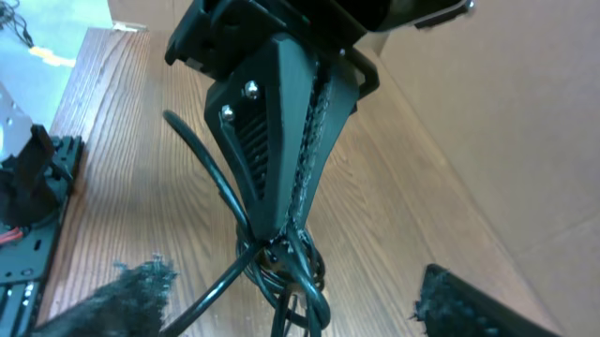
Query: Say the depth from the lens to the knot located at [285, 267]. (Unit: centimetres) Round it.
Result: About 12 centimetres.
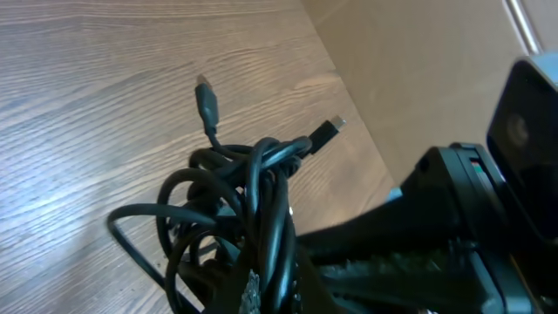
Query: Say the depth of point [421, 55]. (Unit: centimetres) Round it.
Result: About 75 centimetres.
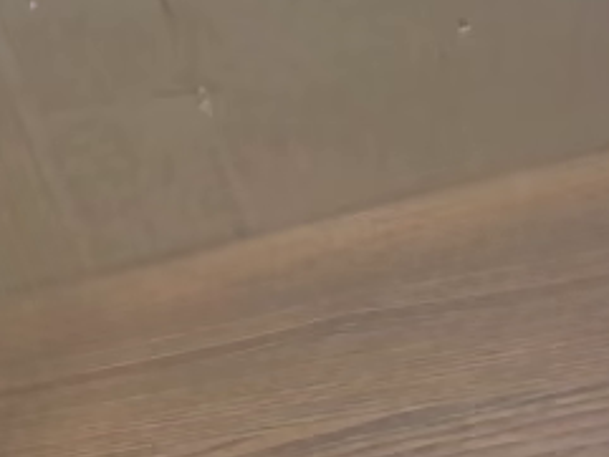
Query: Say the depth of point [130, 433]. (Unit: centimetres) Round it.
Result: About 45 centimetres.
